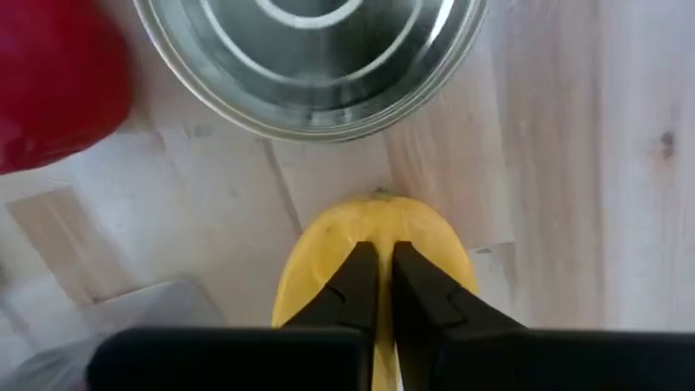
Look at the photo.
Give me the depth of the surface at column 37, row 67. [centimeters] 9.5 cm
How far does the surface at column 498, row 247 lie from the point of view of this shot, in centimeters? 15.3 cm
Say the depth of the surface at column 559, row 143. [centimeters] 13.4 cm
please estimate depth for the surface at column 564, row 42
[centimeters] 12.1 cm
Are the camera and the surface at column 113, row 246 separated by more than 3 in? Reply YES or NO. YES
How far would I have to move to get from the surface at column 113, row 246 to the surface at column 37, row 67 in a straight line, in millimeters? 99 mm
